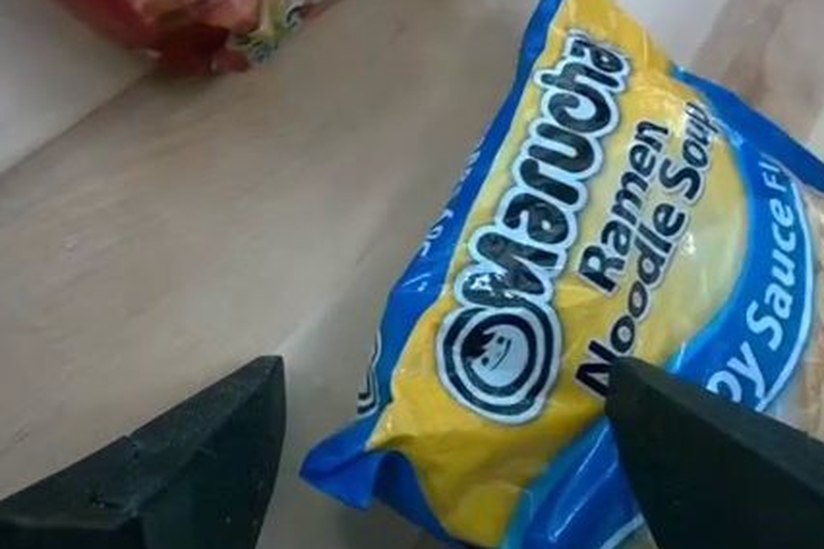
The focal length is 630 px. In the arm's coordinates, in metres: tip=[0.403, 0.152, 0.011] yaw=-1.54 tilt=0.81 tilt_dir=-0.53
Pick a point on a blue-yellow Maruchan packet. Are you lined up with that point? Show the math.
Blue-yellow Maruchan packet: at (618, 308)
Spot straight below the gripper: (450, 383)
Gap right in the image ≈ 0.016 m
Gap up in the image ≈ 0.011 m
Image right, in the arm's axes = (cos(yaw), sin(yaw)) = (cos(-1.54), sin(-1.54)) = (0.031, -1.000)
Image up, in the arm's axes = (-sin(yaw), cos(yaw)) = (1.000, 0.031)
Move = gap right × image right + gap up × image up = 0.016 × (0.031, -1.000) + 0.011 × (1.000, 0.031) = (0.011, -0.016) m
New position = tip + move = (0.403, 0.152) + (0.011, -0.016) = (0.414, 0.136) m
Distance to move = √(0.011² + (-0.016)²) = 0.019 m
Lined up (within 0.02 m)? 0.019 < 0.02, so yes
